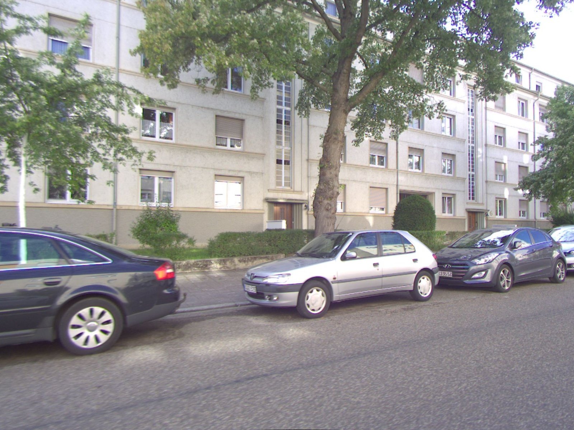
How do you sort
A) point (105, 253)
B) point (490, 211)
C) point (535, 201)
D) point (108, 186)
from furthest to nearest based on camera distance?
point (535, 201) → point (490, 211) → point (108, 186) → point (105, 253)

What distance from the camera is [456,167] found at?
2748 cm

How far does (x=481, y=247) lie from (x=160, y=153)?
47.4 ft

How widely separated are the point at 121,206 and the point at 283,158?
10504mm

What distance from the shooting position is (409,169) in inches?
981

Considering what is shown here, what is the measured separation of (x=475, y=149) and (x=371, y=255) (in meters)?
27.8

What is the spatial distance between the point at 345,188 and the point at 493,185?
52.3 ft

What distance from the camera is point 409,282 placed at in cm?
673

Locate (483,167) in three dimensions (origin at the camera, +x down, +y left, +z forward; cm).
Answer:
(-383, -1664, 2929)

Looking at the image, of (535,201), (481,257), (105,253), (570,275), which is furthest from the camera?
(535,201)

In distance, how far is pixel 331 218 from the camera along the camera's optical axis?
1190 centimetres

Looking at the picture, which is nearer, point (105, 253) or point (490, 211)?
point (105, 253)

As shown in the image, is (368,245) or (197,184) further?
(197,184)

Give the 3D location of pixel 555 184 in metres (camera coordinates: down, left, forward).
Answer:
(-1.88, -16.88, 21.59)

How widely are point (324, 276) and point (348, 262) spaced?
1.74 feet

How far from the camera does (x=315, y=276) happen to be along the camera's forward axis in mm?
5971

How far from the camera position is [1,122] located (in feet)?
26.8

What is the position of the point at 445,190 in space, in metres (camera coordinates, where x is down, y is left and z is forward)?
(-1.85, -12.26, 26.92)

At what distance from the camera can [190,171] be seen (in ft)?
58.6

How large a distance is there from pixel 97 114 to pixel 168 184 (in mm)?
9762

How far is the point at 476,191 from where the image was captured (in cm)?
2902

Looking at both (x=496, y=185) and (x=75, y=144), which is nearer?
(x=75, y=144)

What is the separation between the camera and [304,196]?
21030 mm
